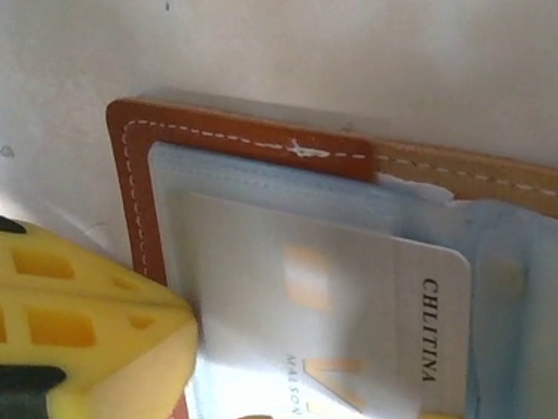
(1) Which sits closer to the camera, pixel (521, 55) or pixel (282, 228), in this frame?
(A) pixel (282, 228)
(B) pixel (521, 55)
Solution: B
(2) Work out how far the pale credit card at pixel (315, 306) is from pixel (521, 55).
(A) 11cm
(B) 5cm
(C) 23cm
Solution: B
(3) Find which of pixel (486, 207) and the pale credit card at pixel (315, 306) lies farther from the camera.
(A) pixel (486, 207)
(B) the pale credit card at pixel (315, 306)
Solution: B
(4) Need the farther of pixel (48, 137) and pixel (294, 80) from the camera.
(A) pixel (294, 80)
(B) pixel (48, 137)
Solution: B
